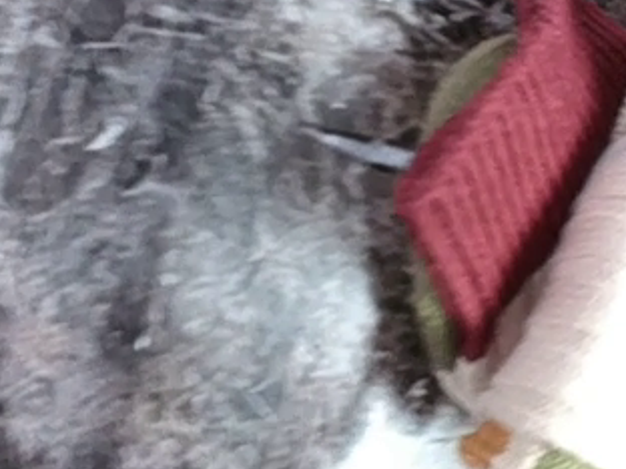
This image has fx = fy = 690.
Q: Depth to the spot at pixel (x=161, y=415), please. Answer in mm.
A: 116 millimetres.
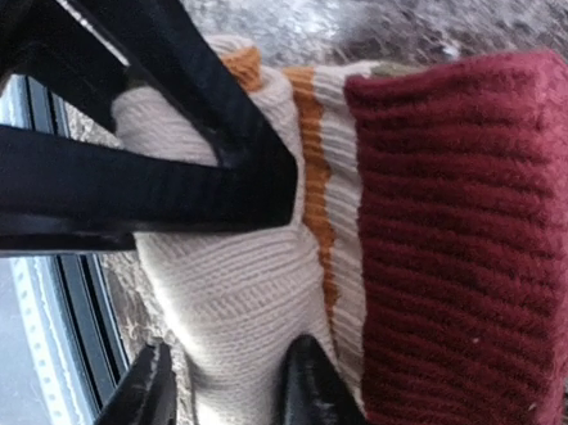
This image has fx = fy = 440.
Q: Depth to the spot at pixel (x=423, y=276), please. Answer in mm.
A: 69 millimetres.
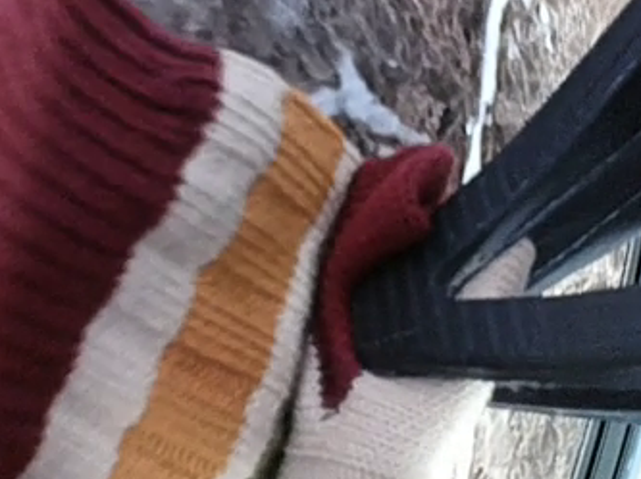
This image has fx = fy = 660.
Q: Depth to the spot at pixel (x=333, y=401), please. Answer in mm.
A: 96 millimetres.
